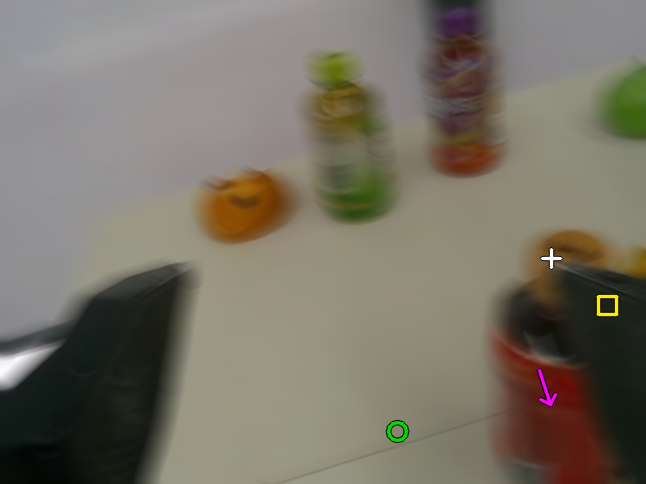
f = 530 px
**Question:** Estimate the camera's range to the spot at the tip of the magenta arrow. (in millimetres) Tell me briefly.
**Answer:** Its depth is about 218 millimetres.

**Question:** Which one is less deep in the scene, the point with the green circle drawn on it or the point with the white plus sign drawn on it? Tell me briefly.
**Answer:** It's the point with the white plus sign drawn on it.

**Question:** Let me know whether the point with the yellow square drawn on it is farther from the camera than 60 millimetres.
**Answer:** Yes.

